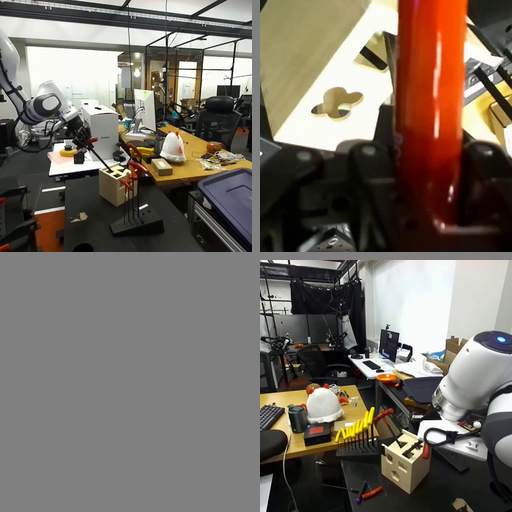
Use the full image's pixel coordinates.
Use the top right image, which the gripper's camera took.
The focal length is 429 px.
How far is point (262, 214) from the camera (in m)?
0.098
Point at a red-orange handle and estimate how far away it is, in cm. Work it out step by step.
Position in the image: (434, 66)
Edge pixels: (395, 85), (463, 88)
Size in pixels = √((463 − 395)² + (88 − 85)²) = 68 px
Physical size ≈ 1.9 cm
Distance from the camera = focal length × physical size ÷ size in pixels = 429 × 1.9 ÷ 68 = 12.0 cm
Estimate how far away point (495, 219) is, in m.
0.097
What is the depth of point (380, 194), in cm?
10.0
